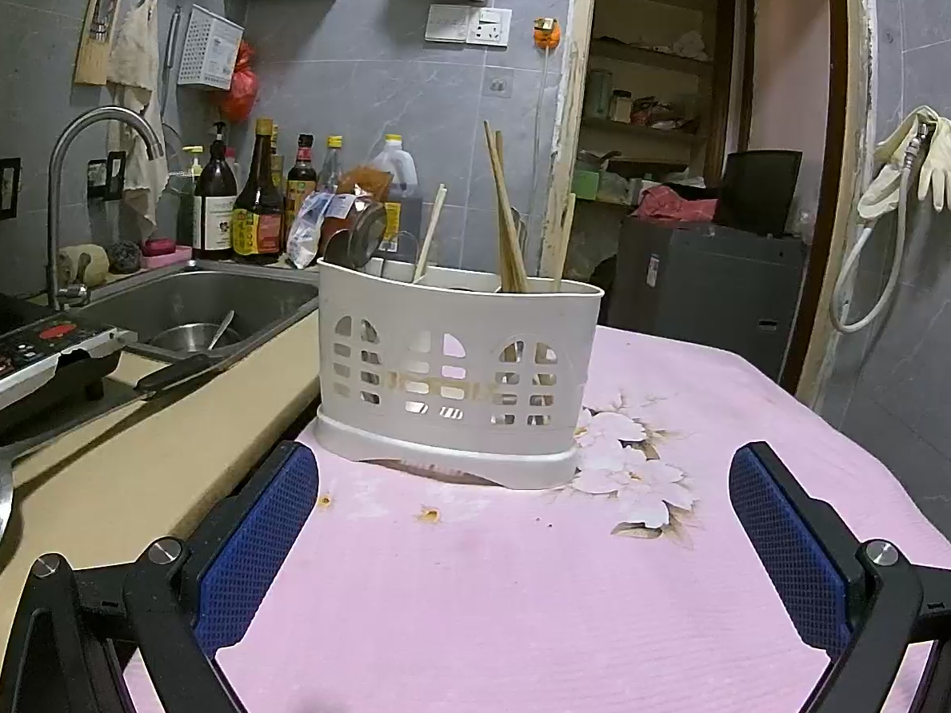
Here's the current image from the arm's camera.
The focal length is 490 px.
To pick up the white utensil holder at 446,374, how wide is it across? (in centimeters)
17.3 centimeters

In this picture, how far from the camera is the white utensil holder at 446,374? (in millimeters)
289 millimeters

